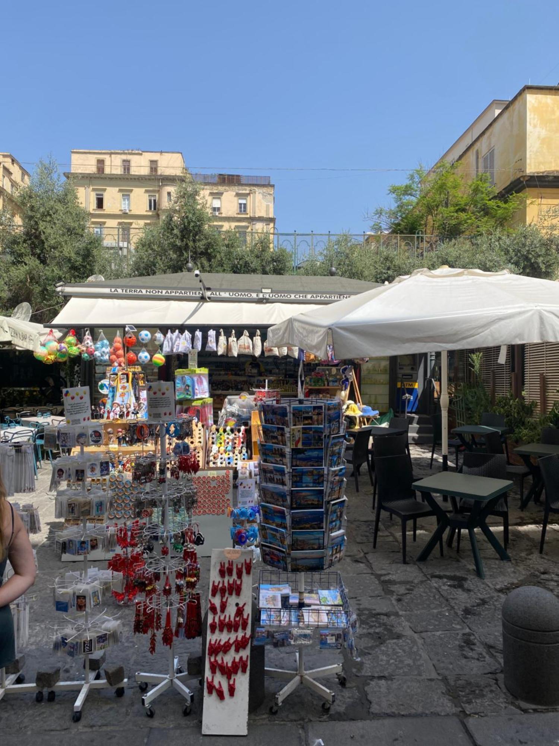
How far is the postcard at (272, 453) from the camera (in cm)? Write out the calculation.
Edge pixels: (259, 451), (287, 456)
Physical size ≈ 16.5 cm
Apparent size = √((287 - 259)² + (456 - 451)²) = 28 px
Focal length ≈ 540 px
Distance = focal length · physical size / apparent size = 540 · 16.5 / 28 = 318.2 cm
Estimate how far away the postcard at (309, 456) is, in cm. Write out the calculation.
Edge pixels: (290, 458), (323, 457)
Physical size ≈ 19.0 cm
Apparent size = √((323 - 290)² + (458 - 457)²) = 33 px
Distance = focal length · physical size / apparent size = 540 · 19.0 / 33 = 310.9 cm
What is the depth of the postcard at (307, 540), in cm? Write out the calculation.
Edge pixels: (291, 541), (324, 540)
Physical size ≈ 18.9 cm
Apparent size = √((324 - 291)² + (541 - 540)²) = 33 px
Distance = focal length · physical size / apparent size = 540 · 18.9 / 33 = 309.3 cm
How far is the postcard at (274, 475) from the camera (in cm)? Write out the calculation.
Edge pixels: (259, 474), (287, 474)
Physical size ≈ 16.3 cm
Apparent size = 287 - 259 = 28 px
Distance = focal length · physical size / apparent size = 540 · 16.3 / 28 = 314.4 cm
